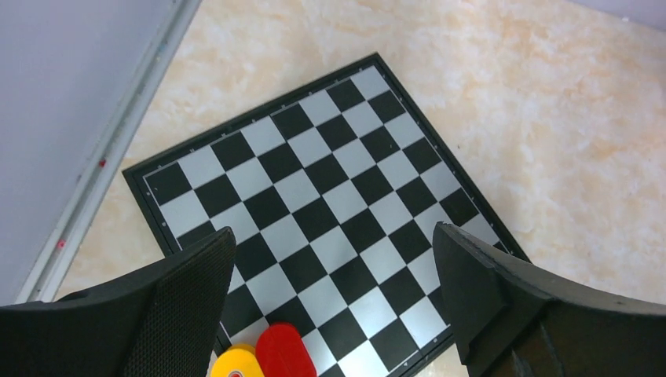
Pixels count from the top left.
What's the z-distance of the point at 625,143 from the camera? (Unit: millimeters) 461 millimeters
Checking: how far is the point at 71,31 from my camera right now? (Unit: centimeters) 31.9 centimeters
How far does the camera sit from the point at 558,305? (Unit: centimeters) 6.8 centimeters
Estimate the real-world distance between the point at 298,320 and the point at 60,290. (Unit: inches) 8.9 inches
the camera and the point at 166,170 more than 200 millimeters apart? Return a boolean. true
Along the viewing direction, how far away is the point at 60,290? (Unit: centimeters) 31.4 centimeters
